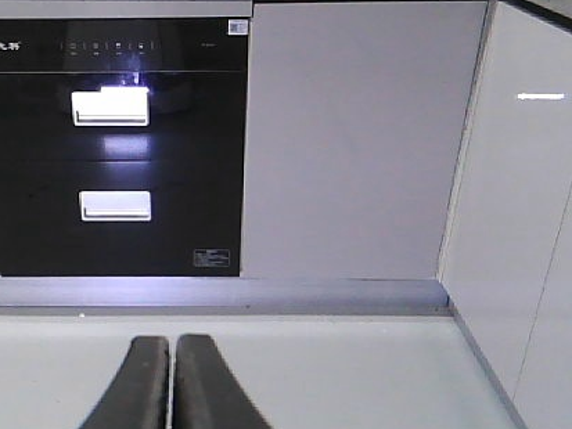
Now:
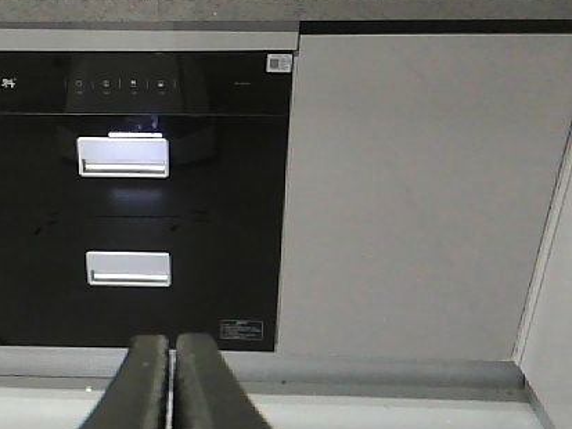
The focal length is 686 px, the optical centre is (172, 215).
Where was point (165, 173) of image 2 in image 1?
[146, 122]
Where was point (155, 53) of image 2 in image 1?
[137, 19]
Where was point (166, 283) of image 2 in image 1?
[147, 217]
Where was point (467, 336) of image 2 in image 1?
[399, 259]
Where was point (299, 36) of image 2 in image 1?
[253, 5]
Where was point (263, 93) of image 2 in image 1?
[226, 52]
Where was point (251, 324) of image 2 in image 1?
[219, 252]
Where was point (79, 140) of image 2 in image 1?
[74, 94]
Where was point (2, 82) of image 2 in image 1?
[8, 45]
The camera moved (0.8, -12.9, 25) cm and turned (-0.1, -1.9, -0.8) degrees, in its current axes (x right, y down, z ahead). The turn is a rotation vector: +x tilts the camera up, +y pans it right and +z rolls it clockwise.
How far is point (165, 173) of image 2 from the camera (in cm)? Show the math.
Match in image 1: (146, 122)
Lens distortion: small
With the camera's turn undone = (146, 122) rotated by (0.1, 1.9, 0.8) degrees = (170, 121)
Parallax in y = 121 - 173 = -52 px
Pixels from centre = 121 - 215 = -94 px
Depth = (focal length * move down - pixels from centre * move ahead) / parallax = (686 * (-12.9) - (-94) * 25) / (-52) = (-8849.4 - (-2350)) / (-52) = -6499.4 / (-52) = 125.0 cm
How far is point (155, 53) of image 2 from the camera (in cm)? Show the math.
Match in image 1: (137, 19)
Lens distortion: small
With the camera's turn undone = (137, 19) rotated by (0.1, 1.9, 0.8) degrees = (163, 18)
Parallax in y = 18 - 53 = -35 px
Pixels from centre = 18 - 215 = -197 px
Depth = (focal length * move down - pixels from centre * move ahead) / parallax = (686 * (-12.9) - (-197) * 25) / (-35) = (-8849.4 - (-4925)) / (-35) = -3924.4 / (-35) = 112.1 cm
